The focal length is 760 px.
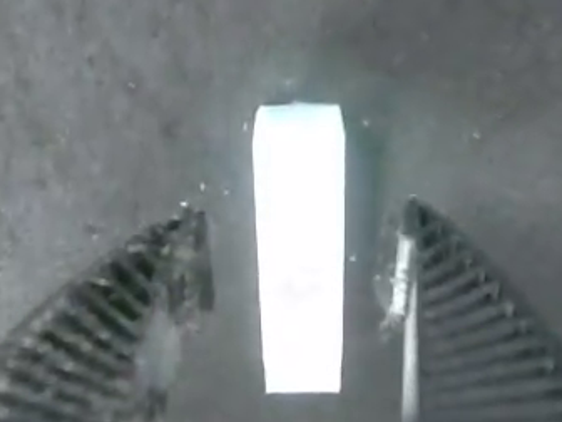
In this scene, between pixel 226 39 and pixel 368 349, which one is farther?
pixel 368 349

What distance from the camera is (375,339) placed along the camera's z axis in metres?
0.176

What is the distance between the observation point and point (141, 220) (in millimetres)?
160

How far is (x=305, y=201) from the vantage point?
0.136 meters

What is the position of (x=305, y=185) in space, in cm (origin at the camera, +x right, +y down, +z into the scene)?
(0.4, -0.5, 13.5)

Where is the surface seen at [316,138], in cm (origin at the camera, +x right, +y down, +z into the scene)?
(0.6, -1.3, 13.1)

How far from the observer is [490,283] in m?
0.109

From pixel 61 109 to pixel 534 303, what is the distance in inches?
4.26

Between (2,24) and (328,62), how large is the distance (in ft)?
0.201

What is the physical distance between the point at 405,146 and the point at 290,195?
0.029 metres

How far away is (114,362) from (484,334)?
0.047 m

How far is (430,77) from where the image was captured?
5.60 inches

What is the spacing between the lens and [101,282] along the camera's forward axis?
110mm

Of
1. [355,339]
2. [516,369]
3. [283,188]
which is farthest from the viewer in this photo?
[355,339]

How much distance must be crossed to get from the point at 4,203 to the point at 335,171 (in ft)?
0.235

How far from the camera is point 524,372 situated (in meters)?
0.095

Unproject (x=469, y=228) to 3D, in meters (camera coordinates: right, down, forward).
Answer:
(0.039, 0.003, 0.160)

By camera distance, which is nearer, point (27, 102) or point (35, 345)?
point (35, 345)

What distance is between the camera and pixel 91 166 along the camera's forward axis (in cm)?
15.3

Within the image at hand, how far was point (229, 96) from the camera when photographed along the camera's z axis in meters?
0.145

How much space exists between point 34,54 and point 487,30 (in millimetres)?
85

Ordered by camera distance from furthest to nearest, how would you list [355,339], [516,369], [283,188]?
[355,339] > [283,188] > [516,369]

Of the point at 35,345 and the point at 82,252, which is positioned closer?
the point at 35,345
